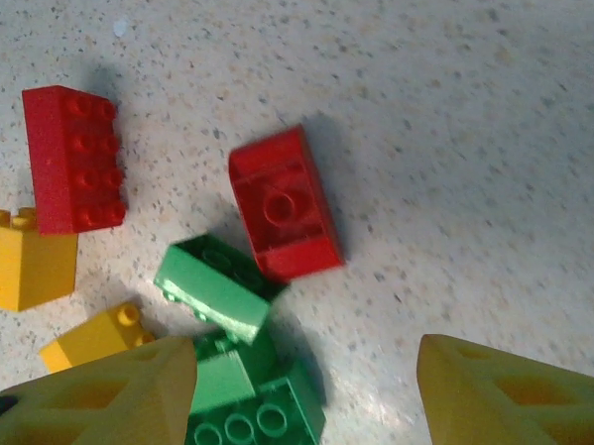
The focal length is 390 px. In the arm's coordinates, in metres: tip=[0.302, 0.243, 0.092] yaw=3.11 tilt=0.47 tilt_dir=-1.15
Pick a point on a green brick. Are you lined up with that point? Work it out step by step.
Green brick: pixel (214, 281)
Where the gripper would land: (344, 282)
Gap right in the image ~ -0.047 m
Gap up in the image ~ 0.005 m
Image right, in the arm's axes = (cos(yaw), sin(yaw)) = (cos(3.11), sin(3.11)) = (-1.000, 0.032)
Image up, in the arm's axes = (-sin(yaw), cos(yaw)) = (-0.032, -1.000)
Move = gap right * image right + gap up * image up = -0.047 * (-1.000, 0.032) + 0.005 * (-0.032, -1.000) = (0.047, -0.007) m
Target = tip + move = (0.302, 0.243) + (0.047, -0.007) = (0.349, 0.236) m
Distance to move = sqrt(0.047**2 + (-0.007)**2) = 0.048 m
Lined up (within 0.02 m)? 0.048 >= 0.02, so no
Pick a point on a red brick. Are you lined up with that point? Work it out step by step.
Red brick: pixel (284, 208)
Where the gripper would land: (344, 282)
Gap right in the image ~ -0.021 m
Gap up in the image ~ 0.033 m
Image right, in the arm's axes = (cos(yaw), sin(yaw)) = (cos(3.11), sin(3.11)) = (-1.000, 0.032)
Image up, in the arm's axes = (-sin(yaw), cos(yaw)) = (-0.032, -1.000)
Move = gap right * image right + gap up * image up = -0.021 * (-1.000, 0.032) + 0.033 * (-0.032, -1.000) = (0.020, -0.034) m
Target = tip + move = (0.302, 0.243) + (0.020, -0.034) = (0.322, 0.209) m
Distance to move = sqrt(0.020**2 + (-0.034)**2) = 0.039 m
Lined up (within 0.02 m)? 0.039 >= 0.02, so no
